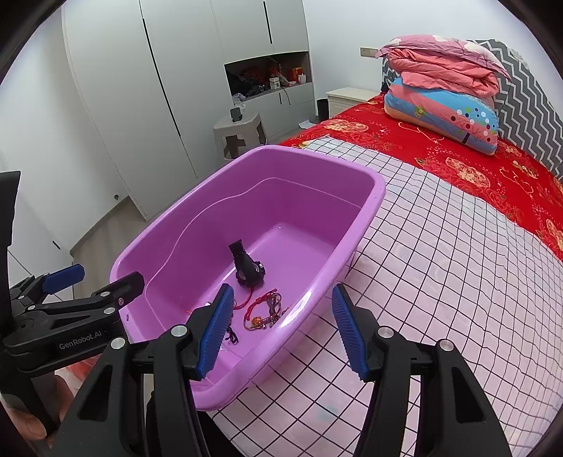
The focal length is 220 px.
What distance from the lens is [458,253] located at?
1.232 ft

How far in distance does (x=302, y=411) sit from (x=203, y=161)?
5.546ft

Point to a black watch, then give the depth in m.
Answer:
(249, 270), 0.366 m

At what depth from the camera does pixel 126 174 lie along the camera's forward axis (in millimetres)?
1142

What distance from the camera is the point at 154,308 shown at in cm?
27.7

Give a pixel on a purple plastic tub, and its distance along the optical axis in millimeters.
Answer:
(378, 192), 247 millimeters

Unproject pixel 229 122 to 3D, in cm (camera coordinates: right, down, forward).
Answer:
(-35.1, -77.2, 124.0)

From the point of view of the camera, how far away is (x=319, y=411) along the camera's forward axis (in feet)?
0.80

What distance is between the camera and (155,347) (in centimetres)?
6.8

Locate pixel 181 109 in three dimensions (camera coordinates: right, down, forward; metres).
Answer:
(-0.704, -0.900, 1.173)

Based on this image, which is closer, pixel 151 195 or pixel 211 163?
pixel 151 195

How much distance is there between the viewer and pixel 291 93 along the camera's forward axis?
1774 millimetres

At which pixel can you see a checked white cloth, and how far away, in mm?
(440, 281), 345 mm

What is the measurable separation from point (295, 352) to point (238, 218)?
0.851 feet

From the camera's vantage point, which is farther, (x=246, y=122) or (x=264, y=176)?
(x=246, y=122)

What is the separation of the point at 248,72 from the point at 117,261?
217.5cm

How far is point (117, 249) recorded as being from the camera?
1.29 metres

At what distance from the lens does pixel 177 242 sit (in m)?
0.32

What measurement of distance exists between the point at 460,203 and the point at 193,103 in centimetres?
161.2

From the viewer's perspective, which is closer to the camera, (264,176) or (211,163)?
(264,176)
